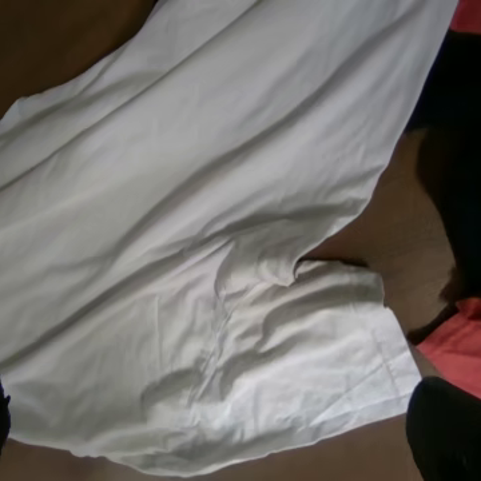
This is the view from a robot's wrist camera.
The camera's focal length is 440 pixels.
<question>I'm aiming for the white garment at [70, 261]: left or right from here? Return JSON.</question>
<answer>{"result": "left"}</answer>
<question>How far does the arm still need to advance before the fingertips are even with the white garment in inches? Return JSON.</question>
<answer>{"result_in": 11.7}</answer>
